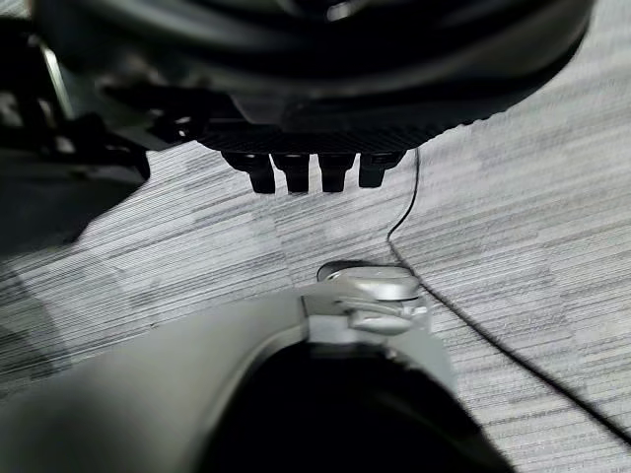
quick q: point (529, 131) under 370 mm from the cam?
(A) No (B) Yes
A
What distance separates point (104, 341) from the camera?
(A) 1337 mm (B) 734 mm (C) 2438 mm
B
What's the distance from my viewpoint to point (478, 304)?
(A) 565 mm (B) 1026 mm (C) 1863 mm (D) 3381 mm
A
